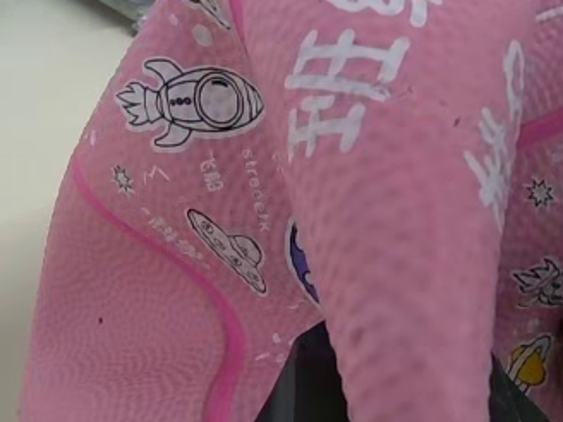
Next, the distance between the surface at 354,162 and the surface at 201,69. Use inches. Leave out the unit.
2
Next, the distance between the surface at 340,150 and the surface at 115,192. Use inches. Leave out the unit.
3
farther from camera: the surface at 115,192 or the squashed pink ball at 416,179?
surface at 115,192
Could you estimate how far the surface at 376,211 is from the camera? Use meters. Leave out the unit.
0.06
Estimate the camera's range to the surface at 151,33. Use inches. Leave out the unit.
4
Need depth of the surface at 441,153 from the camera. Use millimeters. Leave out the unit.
63
